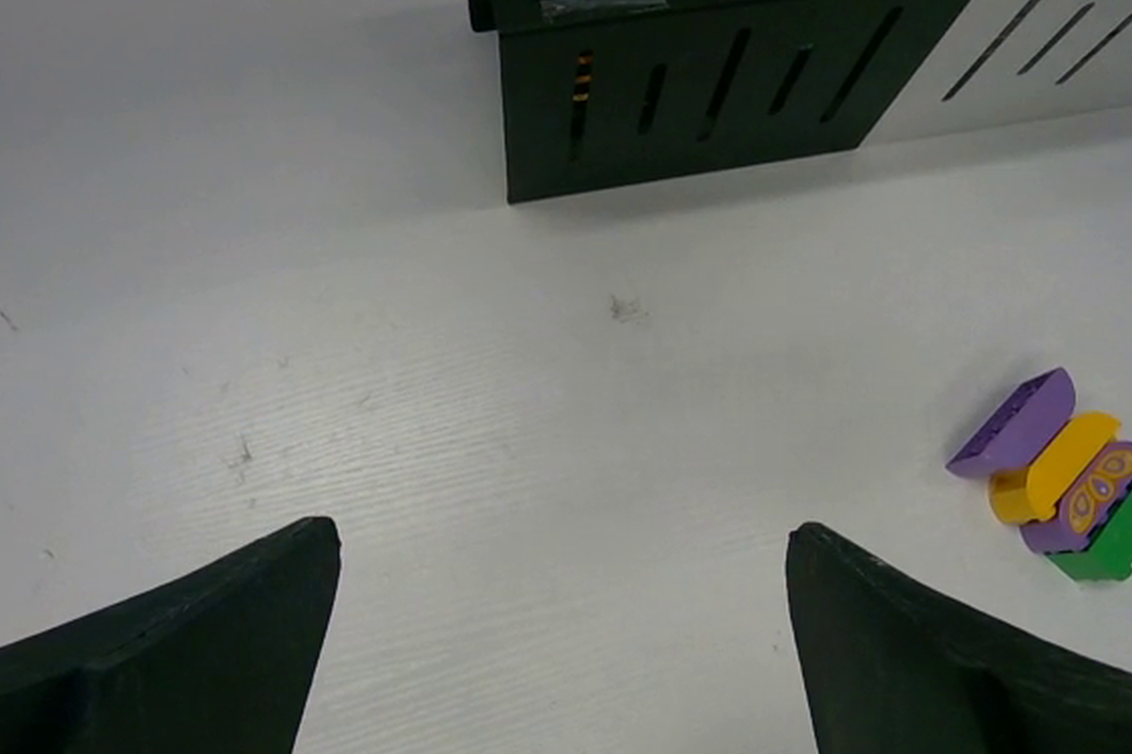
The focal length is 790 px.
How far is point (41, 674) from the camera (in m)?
0.075
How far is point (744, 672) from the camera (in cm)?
36.4
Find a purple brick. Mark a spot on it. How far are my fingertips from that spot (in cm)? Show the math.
Where the fingertips would meet: at (556, 537), depth ≈ 14.9 cm
Purple brick: at (1038, 409), depth ≈ 36.3 cm
Forward = object depth - fingertip depth = 36.3 - 14.9 = 21.4 cm
Right of the fingertips ≈ 21.6 cm
Down from the fingertips ≈ -3.5 cm
Distance = sqrt(forward^2 + right^2 + down^2) = sqrt(21.4^2 + 21.6^2 + (-3.5)^2) = 30.6 cm
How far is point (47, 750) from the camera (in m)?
0.070
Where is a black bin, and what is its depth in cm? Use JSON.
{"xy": [676, 63], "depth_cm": 30.5}
